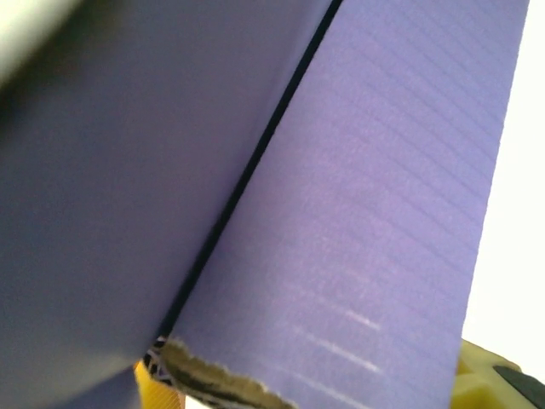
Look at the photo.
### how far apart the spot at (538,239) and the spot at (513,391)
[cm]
17.6 cm

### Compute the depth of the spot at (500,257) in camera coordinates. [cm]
18.9 cm

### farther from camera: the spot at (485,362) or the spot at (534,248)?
the spot at (534,248)

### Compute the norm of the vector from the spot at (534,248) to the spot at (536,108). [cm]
8.0 cm

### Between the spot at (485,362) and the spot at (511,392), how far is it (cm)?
0.9 cm

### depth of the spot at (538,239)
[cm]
18.9 cm

